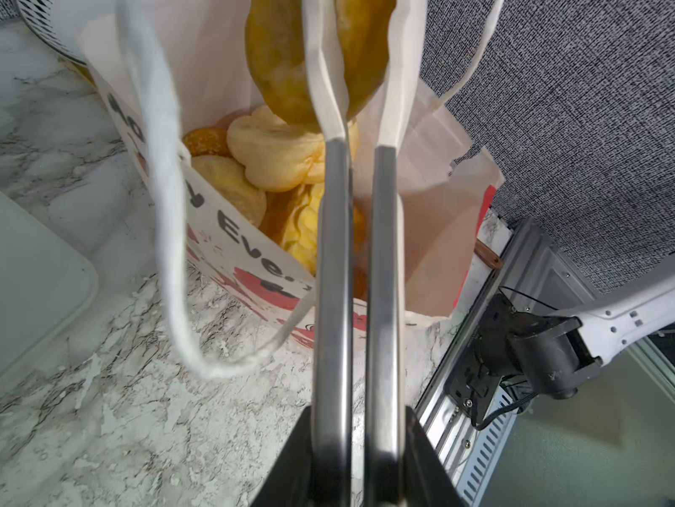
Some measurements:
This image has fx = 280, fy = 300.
The 3D distance between the golden roll near column 285, row 66 and the point at column 239, row 312 comes to twenty-nine centimetres.
In the depth comparison of the point at column 132, row 462 and the point at column 411, row 396, the closer one is the point at column 132, row 462.
The distance from the camera to the point at column 518, row 58 comes out to forty-five centimetres.
In camera coordinates, the point at column 339, row 484 has a depth of six centimetres.
In camera coordinates, the golden roll near column 285, row 66 has a depth of twelve centimetres.
The distance from the point at column 132, row 462 to the point at column 339, row 484 is thirty-three centimetres.
